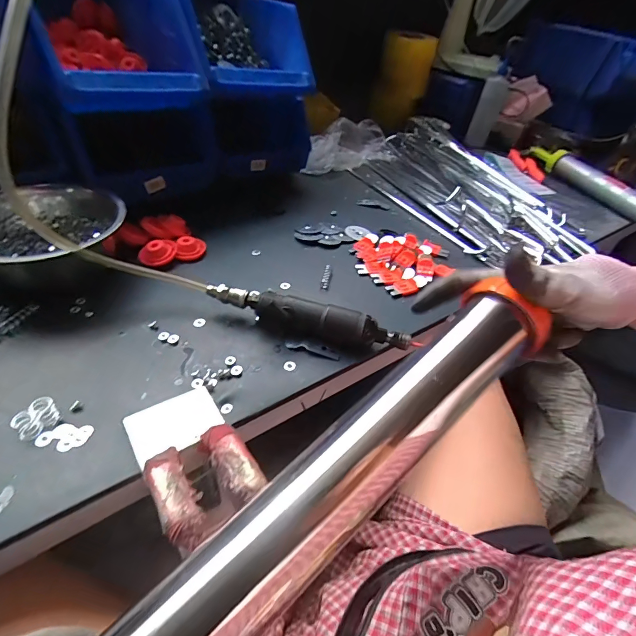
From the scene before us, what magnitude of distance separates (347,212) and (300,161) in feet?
0.534

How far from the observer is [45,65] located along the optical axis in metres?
0.437

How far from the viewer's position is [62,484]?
291mm

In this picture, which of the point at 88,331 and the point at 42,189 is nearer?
the point at 88,331

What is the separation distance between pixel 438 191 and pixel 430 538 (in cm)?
58.9

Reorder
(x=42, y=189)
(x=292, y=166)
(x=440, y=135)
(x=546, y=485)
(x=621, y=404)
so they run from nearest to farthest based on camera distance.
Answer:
1. (x=42, y=189)
2. (x=546, y=485)
3. (x=292, y=166)
4. (x=440, y=135)
5. (x=621, y=404)

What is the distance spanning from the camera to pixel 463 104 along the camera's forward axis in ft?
3.439

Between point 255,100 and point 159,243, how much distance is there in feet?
1.012

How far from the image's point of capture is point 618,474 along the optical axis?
1.045m

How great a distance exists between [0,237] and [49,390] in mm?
244

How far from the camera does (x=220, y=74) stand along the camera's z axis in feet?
1.877

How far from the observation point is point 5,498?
28.0cm

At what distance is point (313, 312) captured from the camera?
0.430 meters

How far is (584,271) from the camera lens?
26.5 centimetres

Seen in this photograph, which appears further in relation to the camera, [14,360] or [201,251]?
[201,251]

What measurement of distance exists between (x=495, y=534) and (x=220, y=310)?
395 millimetres

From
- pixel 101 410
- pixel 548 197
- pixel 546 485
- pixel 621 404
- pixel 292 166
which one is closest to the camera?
pixel 101 410

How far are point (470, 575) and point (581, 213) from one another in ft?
2.617

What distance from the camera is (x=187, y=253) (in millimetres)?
534

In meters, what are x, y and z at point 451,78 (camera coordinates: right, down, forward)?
(0.381, -0.687, 1.082)

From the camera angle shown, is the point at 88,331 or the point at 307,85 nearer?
the point at 88,331

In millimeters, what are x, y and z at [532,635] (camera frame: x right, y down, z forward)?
(107, 159, 189)

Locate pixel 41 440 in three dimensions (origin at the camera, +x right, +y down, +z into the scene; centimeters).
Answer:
(-23.0, 10.2, 31.5)
